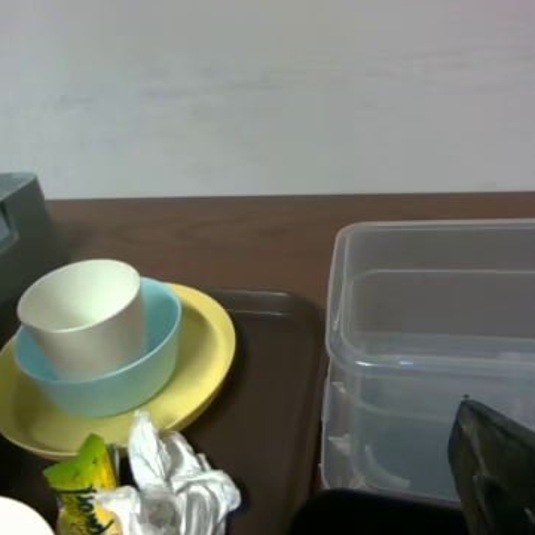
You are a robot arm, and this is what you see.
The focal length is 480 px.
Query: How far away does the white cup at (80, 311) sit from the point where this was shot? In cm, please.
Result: about 32.1 cm
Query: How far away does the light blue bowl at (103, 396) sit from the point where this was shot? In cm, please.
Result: about 30.4 cm
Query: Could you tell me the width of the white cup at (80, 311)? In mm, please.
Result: about 67 mm
